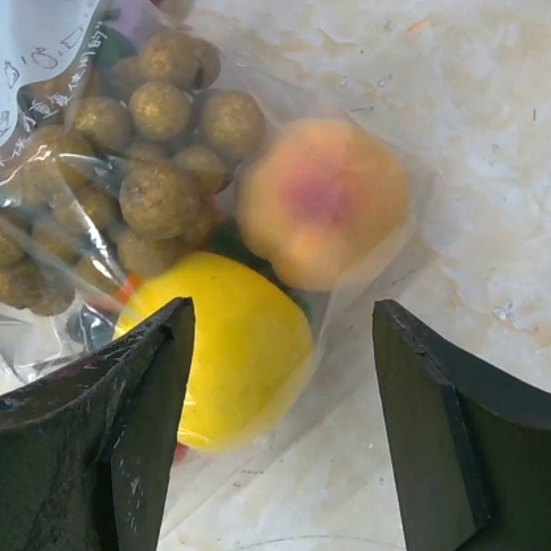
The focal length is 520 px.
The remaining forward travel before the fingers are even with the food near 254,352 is 1.0 cm.
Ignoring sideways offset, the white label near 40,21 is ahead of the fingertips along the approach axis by 10.7 cm.
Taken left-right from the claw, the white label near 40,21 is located 9.3 cm left.
